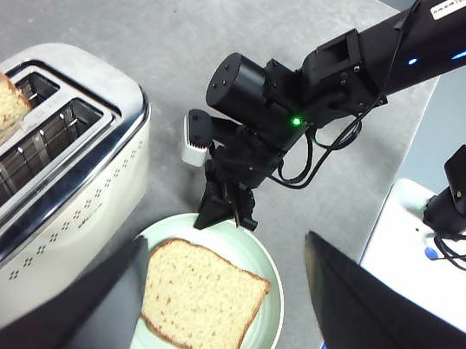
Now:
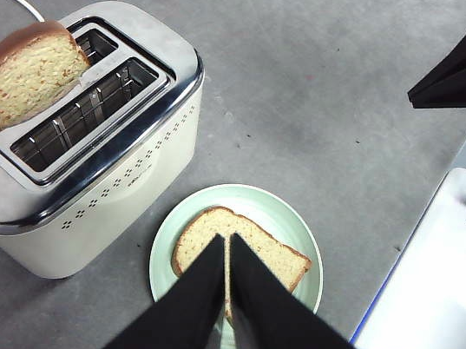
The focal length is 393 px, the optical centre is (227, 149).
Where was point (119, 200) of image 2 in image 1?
[69, 243]
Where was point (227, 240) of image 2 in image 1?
[186, 272]
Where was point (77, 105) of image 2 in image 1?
[20, 150]
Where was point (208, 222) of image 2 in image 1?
[165, 256]
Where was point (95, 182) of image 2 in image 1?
[41, 228]
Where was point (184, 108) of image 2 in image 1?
[132, 144]
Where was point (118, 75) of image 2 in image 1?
[62, 116]
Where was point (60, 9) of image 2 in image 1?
[1, 51]
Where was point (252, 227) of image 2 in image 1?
[209, 255]
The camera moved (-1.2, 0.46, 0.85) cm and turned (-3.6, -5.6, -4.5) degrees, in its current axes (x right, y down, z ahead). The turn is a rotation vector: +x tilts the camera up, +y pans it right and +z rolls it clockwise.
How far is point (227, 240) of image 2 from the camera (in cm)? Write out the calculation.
Same point in image 1: (186, 272)
Lens distortion: small
Without the rotation = (186, 272) rotated by (3.6, 5.6, 4.5) degrees = (217, 243)
Parallax in x = 217 - 227 = -10 px
Pixels from centre = 217 - 227 = -10 px
Depth = (focal length × move right - pixels from centre × move ahead) / parallax = (393 × (-1.2) - (-10) × 0.85) / (-10) = (-471.6 - (-8.5)) / (-10) = -463.1 / (-10) = 46.3 cm
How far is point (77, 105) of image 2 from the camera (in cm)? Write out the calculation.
Same point in image 1: (20, 150)
Lens distortion: small
Without the rotation = (20, 150) rotated by (3.6, 5.6, 4.5) degrees = (68, 112)
Parallax in x = 68 - 77 = -9 px, too small to triangulate
Depth by eye ≈ 36.7 cm
